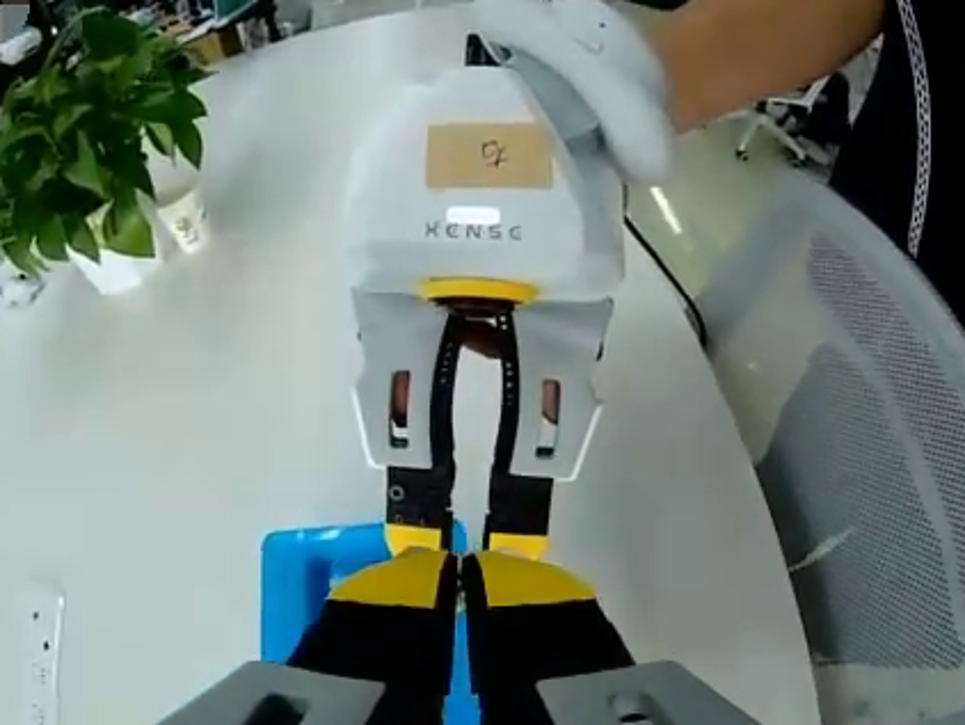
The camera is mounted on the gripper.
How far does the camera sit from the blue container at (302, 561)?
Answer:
10.9 inches
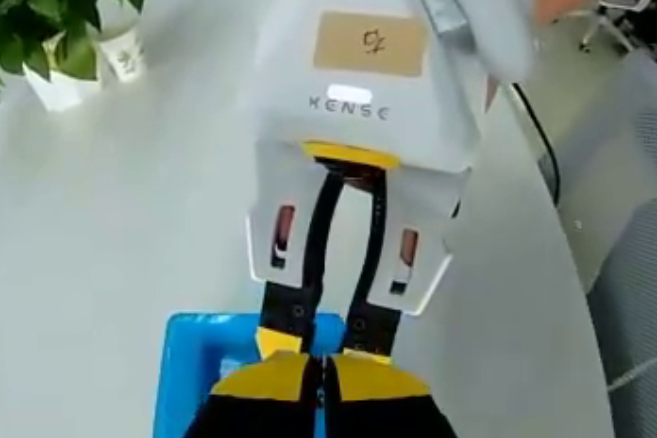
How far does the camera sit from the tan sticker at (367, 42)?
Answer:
3.5 inches
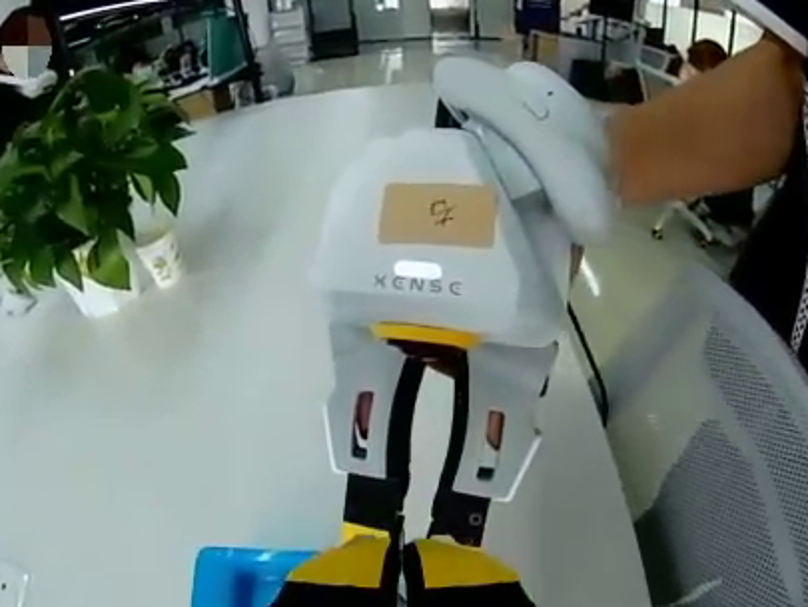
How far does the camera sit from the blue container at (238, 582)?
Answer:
10.6 inches
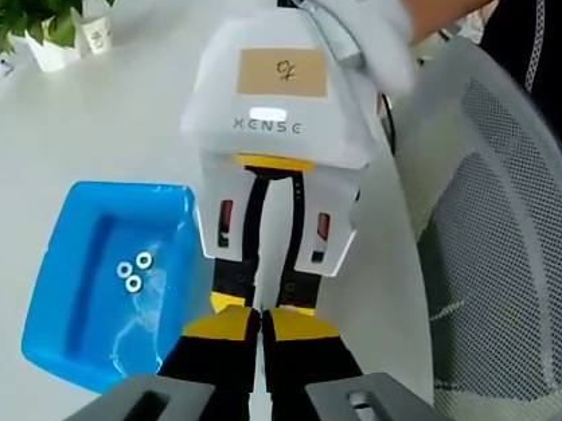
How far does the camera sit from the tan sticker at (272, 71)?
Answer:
4.0 inches
